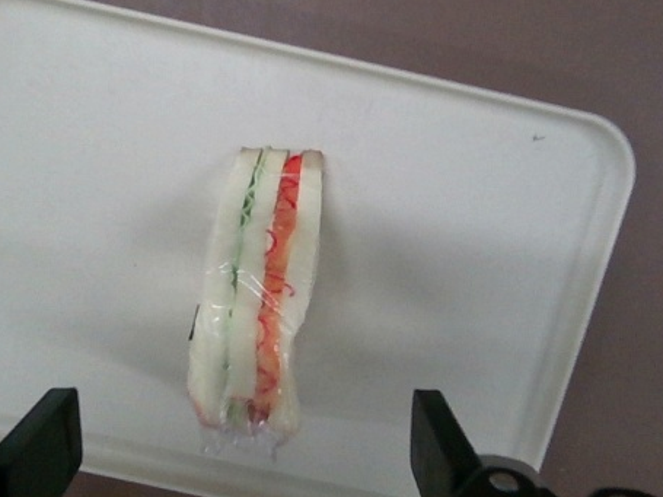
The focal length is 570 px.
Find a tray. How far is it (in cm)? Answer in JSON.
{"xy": [86, 128], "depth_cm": 30.7}
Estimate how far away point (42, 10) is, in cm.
29.7
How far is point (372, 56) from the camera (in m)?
0.299
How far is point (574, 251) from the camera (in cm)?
31.1
